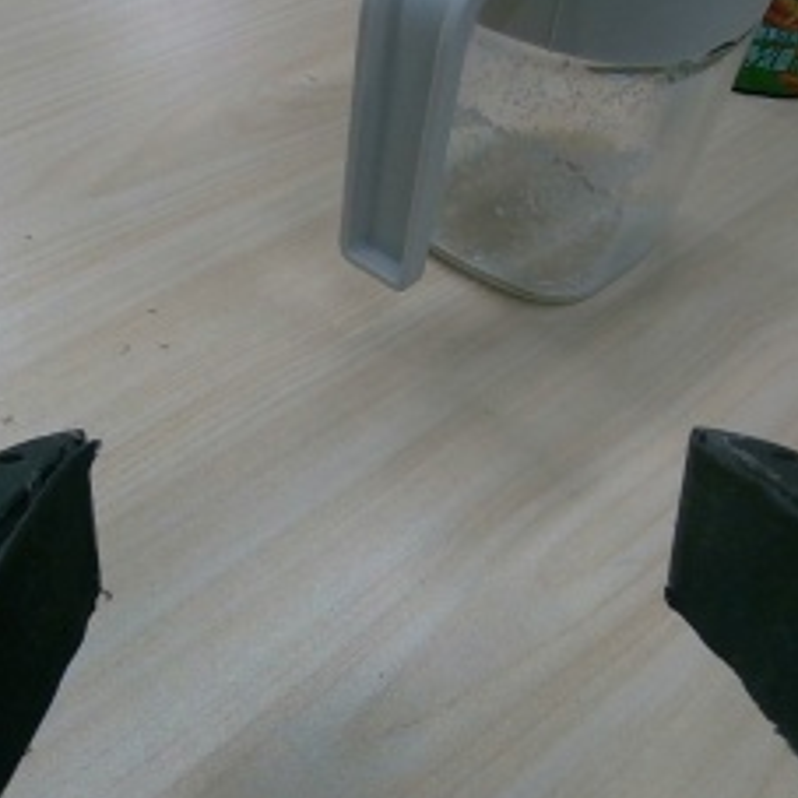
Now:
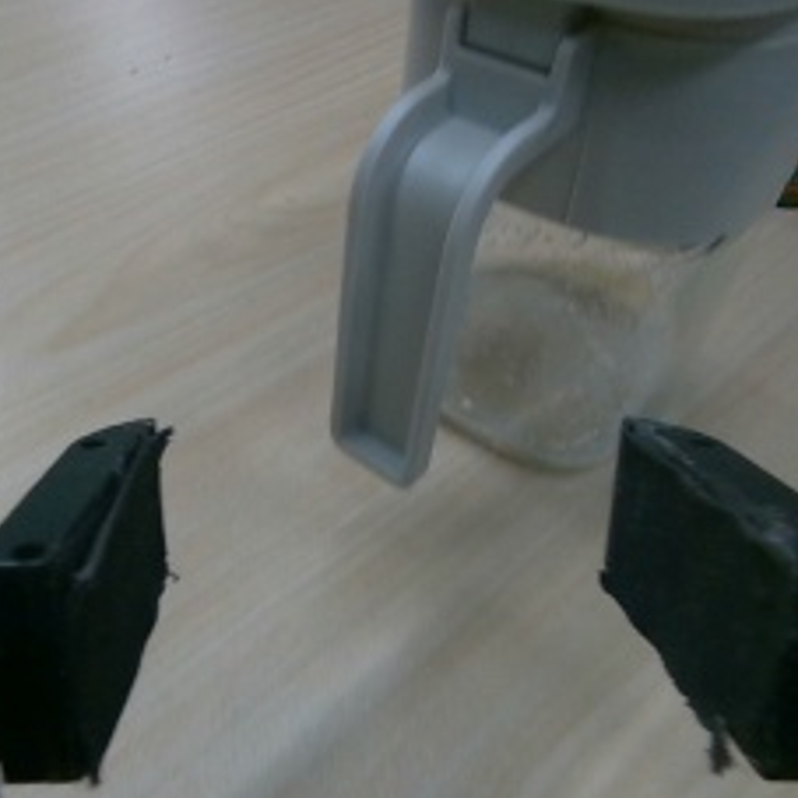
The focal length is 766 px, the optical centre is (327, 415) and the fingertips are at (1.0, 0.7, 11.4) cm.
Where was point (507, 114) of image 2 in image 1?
out of view
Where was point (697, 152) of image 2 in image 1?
out of view
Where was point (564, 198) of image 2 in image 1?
[547, 24]
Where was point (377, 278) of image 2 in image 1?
[385, 83]
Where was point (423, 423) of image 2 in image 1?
[417, 232]
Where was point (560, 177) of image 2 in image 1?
[543, 8]
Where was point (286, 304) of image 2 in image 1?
[306, 164]
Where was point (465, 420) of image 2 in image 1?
[462, 259]
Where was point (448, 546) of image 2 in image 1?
[440, 358]
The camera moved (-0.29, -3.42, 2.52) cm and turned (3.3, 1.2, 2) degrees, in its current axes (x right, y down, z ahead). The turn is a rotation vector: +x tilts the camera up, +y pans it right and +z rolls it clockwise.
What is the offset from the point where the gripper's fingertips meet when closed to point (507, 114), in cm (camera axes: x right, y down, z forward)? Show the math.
Same point in image 1: out of view, so can't triangulate
Depth ~ 12.0 cm
Right of the camera = (x - centre x) * depth / focal length = (507 - 327) * 12.0 / 766 = 2.8 cm
Down from the camera = (y - centre y) * depth / focal length = (114 - 415) * 12.0 / 766 = -4.7 cm
Offset = (right, down, depth) - fingertips = (2.8, -4.7, 12.0) - (1.0, 0.7, 11.4) = (1.8, -5.4, 0.6) cm
Between the fingers? no
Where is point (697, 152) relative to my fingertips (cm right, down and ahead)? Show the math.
Same point in image 1: out of view, so can't triangulate
Depth ~ 12.0 cm
Right of the camera = (x - centre x) * depth / focal length = (697 - 327) * 12.0 / 766 = 5.8 cm
Down from the camera = (y - centre y) * depth / focal length = (152 - 415) * 12.0 / 766 = -4.1 cm
Offset = (right, down, depth) - fingertips = (5.8, -4.1, 12.0) - (1.0, 0.7, 11.4) = (4.8, -4.8, 0.6) cm
Between the fingers? no
